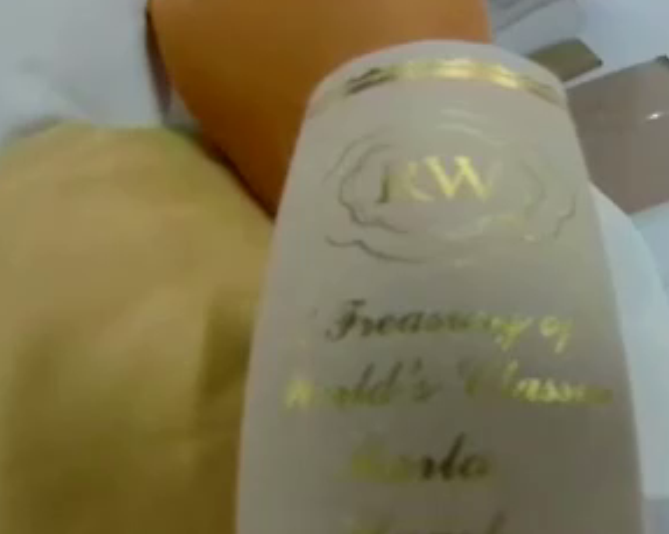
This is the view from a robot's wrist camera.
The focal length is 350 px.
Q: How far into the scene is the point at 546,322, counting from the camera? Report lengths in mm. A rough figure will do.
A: 42 millimeters
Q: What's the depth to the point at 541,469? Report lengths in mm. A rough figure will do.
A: 34 millimeters
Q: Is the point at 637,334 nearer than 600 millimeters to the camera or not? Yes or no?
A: yes
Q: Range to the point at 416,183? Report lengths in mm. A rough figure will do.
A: 56 millimeters
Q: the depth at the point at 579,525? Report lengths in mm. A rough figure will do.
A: 29 millimeters
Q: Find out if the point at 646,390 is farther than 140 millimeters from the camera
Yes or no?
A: yes
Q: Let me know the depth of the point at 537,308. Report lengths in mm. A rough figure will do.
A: 43 millimeters
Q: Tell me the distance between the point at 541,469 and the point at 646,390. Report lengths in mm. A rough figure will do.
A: 404 millimeters
